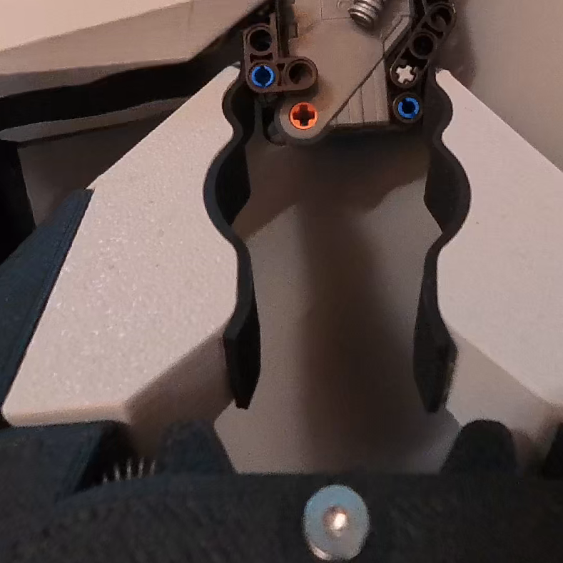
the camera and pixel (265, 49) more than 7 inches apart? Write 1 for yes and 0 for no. 0
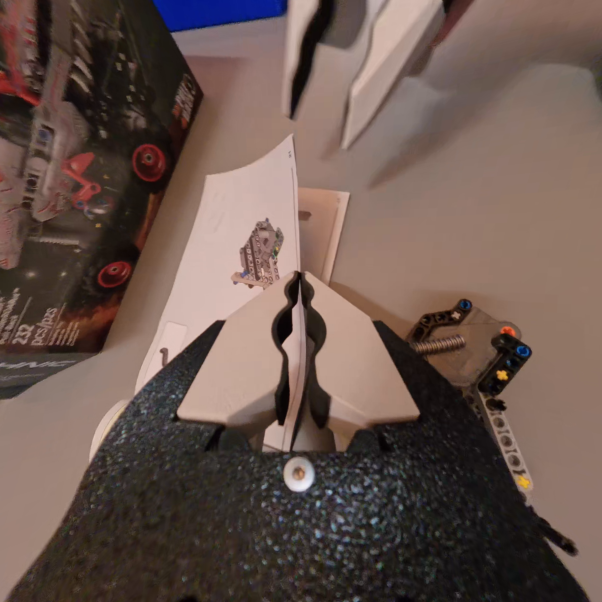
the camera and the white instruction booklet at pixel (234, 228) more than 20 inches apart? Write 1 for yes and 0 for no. 0
